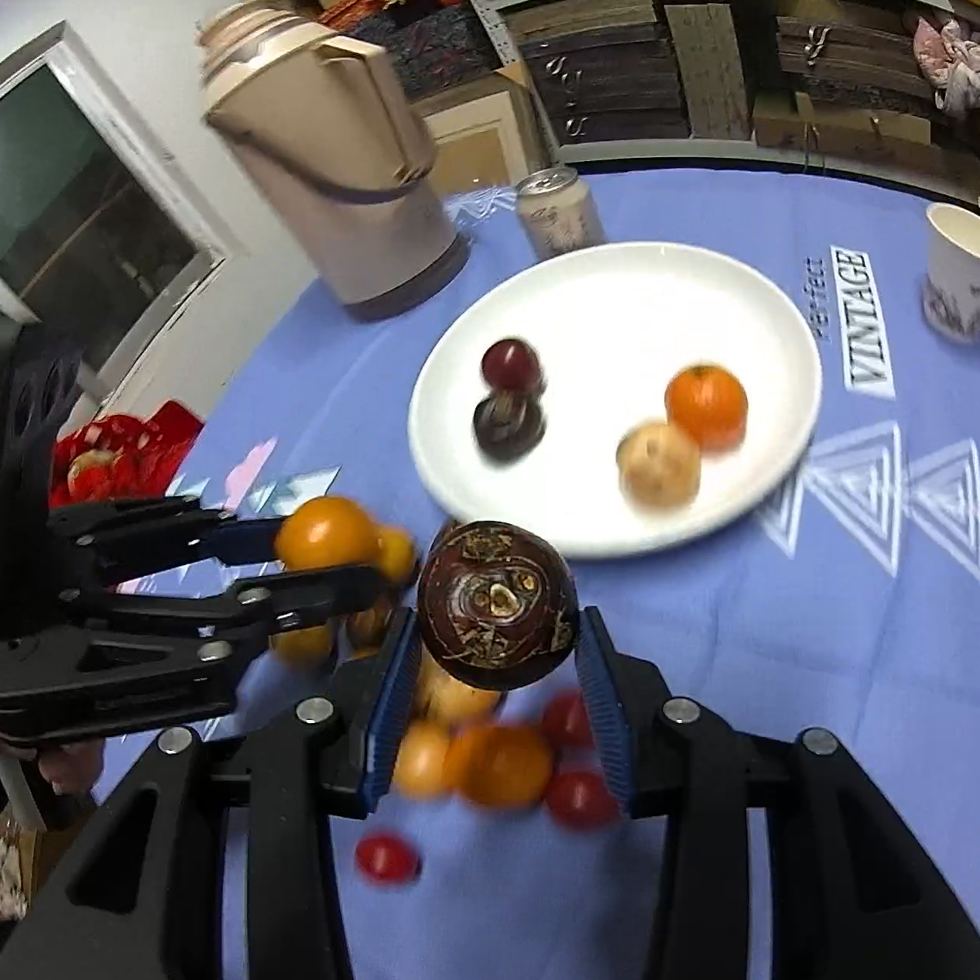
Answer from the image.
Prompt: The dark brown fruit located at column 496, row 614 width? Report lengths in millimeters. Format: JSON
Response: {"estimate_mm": 39}

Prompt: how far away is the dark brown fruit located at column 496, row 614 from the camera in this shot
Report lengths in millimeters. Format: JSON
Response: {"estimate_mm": 107}

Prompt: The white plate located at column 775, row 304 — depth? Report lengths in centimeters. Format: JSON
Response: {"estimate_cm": 24.2}

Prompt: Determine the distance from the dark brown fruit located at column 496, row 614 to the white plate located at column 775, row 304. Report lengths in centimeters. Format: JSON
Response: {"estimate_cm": 26.7}

